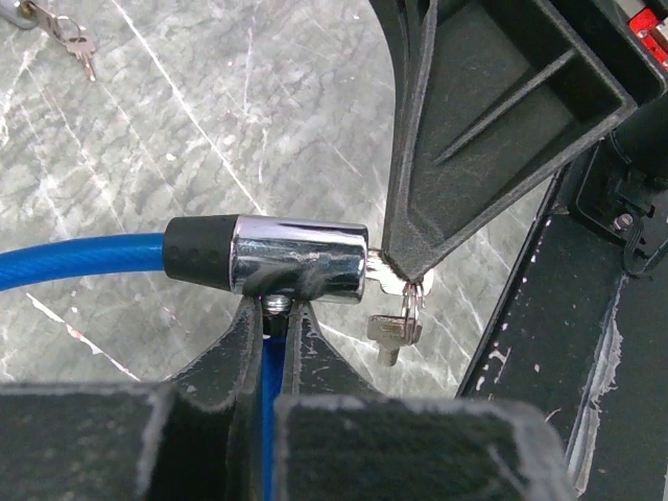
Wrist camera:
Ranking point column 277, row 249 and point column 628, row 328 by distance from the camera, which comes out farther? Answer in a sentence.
It would be point column 628, row 328.

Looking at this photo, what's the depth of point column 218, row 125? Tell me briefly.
Depth: 30 cm.

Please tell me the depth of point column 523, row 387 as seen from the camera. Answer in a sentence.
I'd estimate 27 cm.

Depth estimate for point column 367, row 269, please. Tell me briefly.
Depth: 14 cm.

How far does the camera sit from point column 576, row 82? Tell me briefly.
Roughly 14 cm.

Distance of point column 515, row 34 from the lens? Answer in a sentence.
It's roughly 14 cm from the lens.

